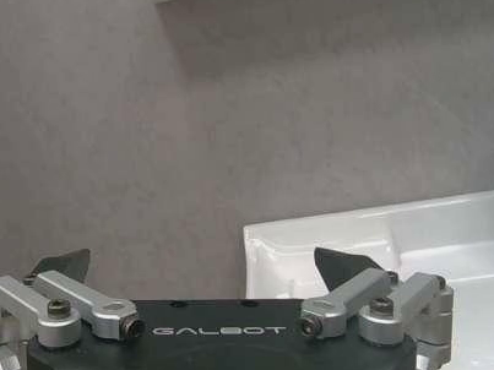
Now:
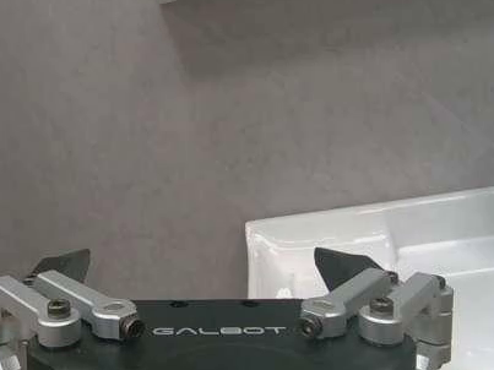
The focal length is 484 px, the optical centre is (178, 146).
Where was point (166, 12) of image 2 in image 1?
[162, 12]
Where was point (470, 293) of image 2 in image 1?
[473, 299]
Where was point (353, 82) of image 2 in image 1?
[354, 83]
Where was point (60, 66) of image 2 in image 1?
[54, 67]
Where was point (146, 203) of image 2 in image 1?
[142, 207]
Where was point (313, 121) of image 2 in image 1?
[312, 123]
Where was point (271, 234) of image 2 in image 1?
[270, 239]
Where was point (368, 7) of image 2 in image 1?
[369, 7]
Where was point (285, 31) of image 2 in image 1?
[283, 31]
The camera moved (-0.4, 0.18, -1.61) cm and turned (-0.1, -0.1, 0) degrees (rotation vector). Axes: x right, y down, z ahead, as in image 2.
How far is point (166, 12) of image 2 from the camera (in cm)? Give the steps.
Match in image 1: (162, 12)
Lens distortion: small
With the camera's turn undone = (162, 12) rotated by (0.1, 0.1, 0) degrees = (163, 11)
Parallax in x = 163 − 166 = -3 px, too small to triangulate
Depth by eye ≈ 73.9 cm
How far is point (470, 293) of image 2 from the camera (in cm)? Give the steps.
Match in image 1: (473, 299)
Lens distortion: small
With the camera's turn undone = (473, 299) rotated by (0.1, 0.1, 0) degrees = (474, 298)
Parallax in y = 298 − 293 = 5 px, too small to triangulate
Depth by eye ≈ 62.0 cm
